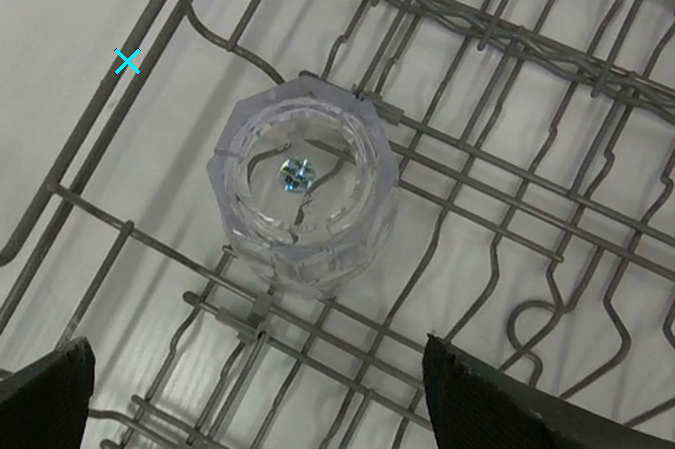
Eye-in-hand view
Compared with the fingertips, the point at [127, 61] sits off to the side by 0.052 metres left.
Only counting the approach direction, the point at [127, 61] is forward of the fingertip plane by 0.135 metres.
